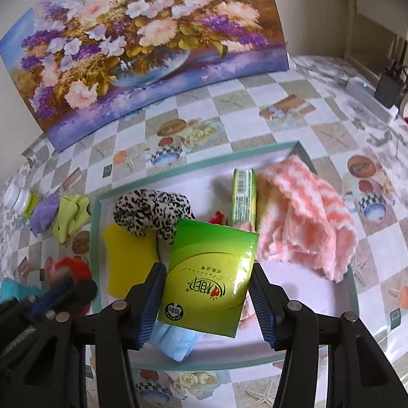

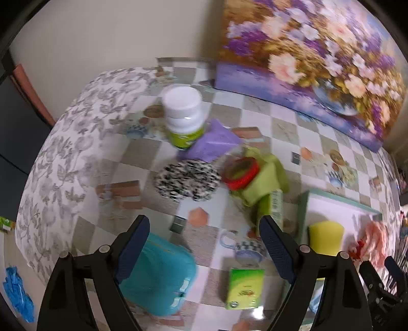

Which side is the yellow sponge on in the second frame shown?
Right.
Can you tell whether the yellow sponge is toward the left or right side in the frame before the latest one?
Left.
